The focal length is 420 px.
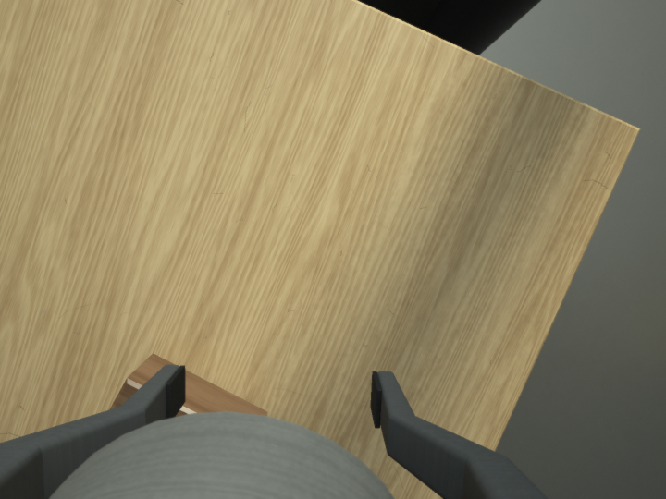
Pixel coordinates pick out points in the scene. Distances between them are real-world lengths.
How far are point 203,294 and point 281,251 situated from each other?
1.81 inches

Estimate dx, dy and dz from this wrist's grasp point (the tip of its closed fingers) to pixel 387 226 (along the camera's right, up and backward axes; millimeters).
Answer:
(47, 60, -73)

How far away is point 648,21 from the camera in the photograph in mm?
1114

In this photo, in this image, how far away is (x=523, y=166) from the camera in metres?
0.22

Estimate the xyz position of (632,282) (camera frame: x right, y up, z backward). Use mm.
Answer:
(855, -94, -1189)

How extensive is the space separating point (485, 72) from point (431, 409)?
18.1 centimetres

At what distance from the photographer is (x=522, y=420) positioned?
1.22 m

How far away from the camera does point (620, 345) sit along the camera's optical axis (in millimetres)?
1208

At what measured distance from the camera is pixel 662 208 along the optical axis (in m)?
1.17

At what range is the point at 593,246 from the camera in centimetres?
117.1

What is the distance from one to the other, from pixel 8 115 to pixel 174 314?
4.90 inches

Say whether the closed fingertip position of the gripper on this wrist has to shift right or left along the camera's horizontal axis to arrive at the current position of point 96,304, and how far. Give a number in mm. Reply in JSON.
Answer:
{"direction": "left", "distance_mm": 102}

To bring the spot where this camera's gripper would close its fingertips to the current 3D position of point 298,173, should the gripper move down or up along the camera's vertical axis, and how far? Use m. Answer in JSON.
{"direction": "up", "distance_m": 0.087}

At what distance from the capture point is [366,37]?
207 millimetres

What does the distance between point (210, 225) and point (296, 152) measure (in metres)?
0.06

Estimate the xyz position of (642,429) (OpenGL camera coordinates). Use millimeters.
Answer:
(921, -536, -1240)

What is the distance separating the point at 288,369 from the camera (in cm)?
22.3

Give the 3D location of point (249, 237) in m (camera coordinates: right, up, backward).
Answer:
(-0.043, 0.006, -0.214)

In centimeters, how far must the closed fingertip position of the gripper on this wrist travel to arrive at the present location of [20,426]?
16.8

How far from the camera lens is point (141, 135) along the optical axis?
206 millimetres

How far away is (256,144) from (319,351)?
4.44 inches

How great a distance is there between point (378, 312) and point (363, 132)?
94mm
